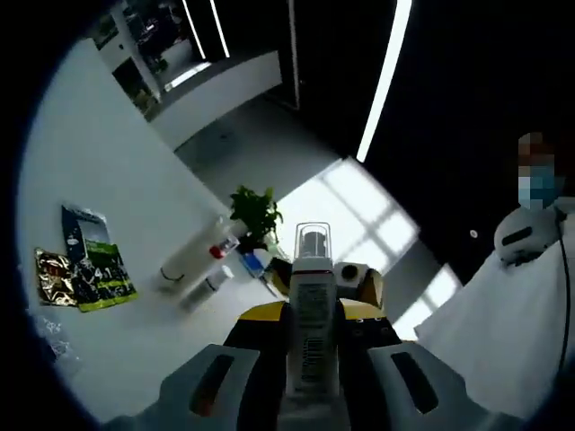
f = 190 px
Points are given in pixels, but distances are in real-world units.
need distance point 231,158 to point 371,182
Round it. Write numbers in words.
Two hundred twenty-one centimetres.
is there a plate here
Nope.
